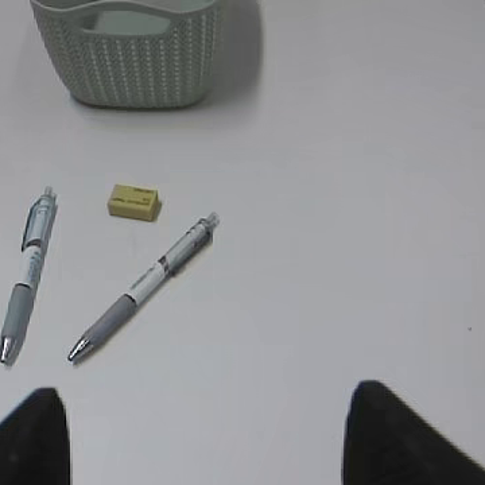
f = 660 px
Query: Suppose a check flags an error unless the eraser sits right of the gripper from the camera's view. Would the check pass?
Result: no
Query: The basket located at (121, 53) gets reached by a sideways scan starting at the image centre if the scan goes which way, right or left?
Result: left
